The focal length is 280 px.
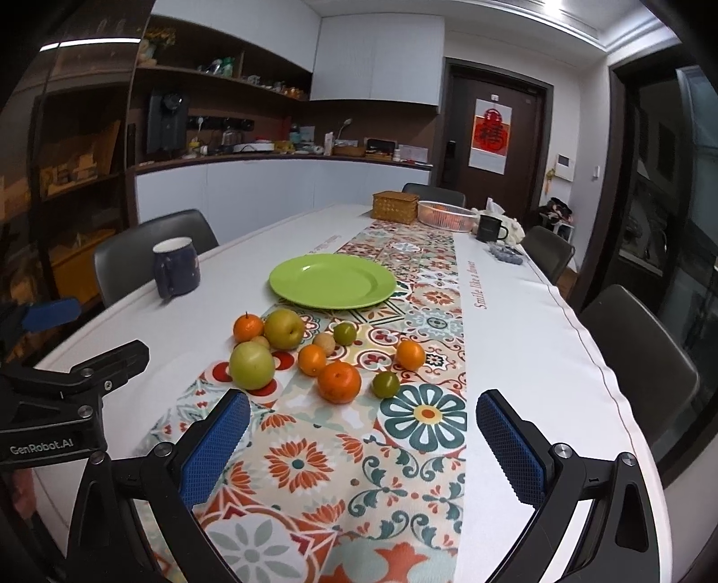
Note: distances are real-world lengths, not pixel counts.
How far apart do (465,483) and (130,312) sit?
0.535 meters

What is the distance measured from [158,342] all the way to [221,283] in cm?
19.1

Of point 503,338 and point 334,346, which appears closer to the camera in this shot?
point 334,346

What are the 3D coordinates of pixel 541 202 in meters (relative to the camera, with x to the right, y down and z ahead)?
(1.538, -0.916, 1.897)

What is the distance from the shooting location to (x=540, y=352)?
0.373m

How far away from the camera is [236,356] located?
25.4 cm

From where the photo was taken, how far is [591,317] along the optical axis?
460mm

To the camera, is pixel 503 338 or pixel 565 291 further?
pixel 565 291

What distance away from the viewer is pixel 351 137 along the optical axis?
208.0 cm

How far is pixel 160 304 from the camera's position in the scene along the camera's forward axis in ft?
1.266

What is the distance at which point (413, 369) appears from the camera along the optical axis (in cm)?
31.2

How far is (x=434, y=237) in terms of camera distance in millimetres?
891

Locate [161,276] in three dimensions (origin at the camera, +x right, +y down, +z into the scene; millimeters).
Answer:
(-325, -51, 358)

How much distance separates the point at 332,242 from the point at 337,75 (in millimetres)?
1886

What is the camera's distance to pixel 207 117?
3.977 ft

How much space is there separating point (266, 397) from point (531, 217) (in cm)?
248.5

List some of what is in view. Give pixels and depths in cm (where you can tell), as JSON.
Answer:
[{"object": "black mug", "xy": [490, 228], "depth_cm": 90.6}, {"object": "woven basket", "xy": [395, 206], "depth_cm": 99.8}, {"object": "patterned table runner", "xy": [341, 471], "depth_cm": 20.2}, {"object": "clear bowl", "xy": [447, 215]}]

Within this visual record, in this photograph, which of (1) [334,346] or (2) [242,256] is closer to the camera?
(1) [334,346]
